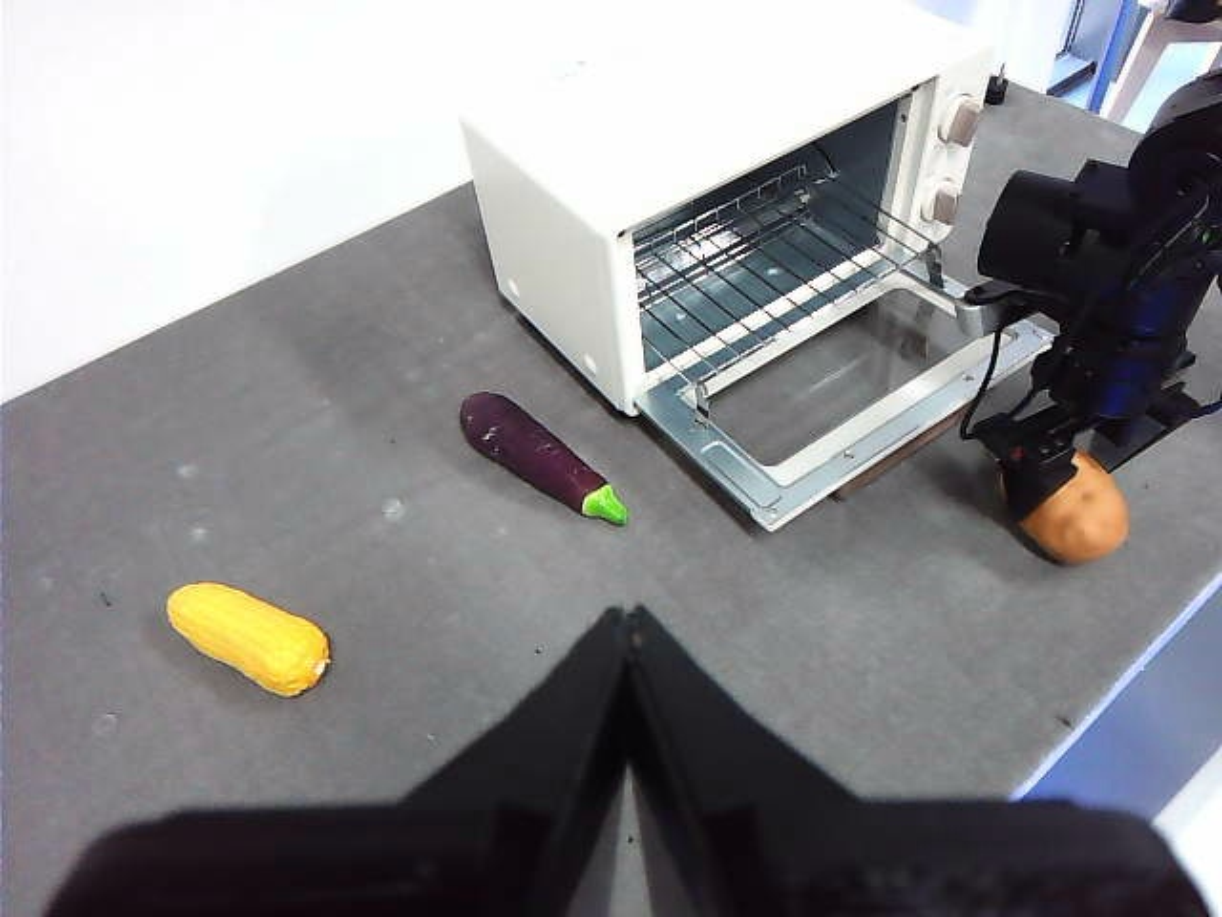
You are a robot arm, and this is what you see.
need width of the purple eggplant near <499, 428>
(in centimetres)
3.7
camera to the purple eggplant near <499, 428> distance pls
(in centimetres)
66.1
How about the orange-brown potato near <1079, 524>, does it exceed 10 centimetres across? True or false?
false
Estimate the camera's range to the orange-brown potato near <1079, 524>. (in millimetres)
556
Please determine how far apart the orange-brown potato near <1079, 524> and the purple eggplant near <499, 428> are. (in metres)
0.406
